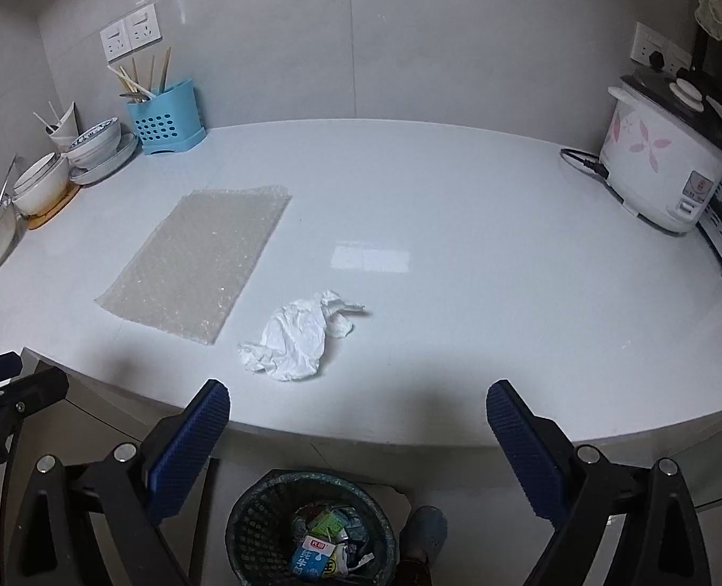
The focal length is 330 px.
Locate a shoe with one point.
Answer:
(425, 531)

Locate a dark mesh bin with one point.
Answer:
(247, 550)

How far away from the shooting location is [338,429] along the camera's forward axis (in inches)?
8.86

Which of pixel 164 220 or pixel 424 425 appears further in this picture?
pixel 164 220

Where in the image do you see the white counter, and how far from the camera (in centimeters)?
(513, 294), 29.4 centimeters

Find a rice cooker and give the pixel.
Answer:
(667, 161)

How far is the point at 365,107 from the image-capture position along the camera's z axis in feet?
1.741

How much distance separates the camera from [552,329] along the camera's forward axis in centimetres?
26.8

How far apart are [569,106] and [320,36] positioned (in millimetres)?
462

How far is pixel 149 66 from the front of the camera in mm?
445

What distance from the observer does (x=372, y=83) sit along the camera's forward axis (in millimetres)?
491

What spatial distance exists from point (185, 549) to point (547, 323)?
3.903ft

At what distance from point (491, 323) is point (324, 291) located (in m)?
0.154

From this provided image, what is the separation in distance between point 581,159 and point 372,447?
0.540 meters

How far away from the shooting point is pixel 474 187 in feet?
1.331

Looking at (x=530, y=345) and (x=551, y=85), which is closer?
(x=530, y=345)

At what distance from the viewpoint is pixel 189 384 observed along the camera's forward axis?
0.246 metres

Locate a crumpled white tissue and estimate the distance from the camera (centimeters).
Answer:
(300, 337), 25.2 centimeters

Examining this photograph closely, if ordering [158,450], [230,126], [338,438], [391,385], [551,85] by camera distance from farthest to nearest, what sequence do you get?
[230,126], [551,85], [391,385], [338,438], [158,450]

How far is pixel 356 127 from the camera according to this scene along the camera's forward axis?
526 mm

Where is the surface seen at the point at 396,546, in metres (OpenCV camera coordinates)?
(0.055, 0.397, 0.398)

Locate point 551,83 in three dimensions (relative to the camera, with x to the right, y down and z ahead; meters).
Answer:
(0.337, -0.372, 0.420)

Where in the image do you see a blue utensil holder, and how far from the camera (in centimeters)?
[164,116], 47.0 centimeters
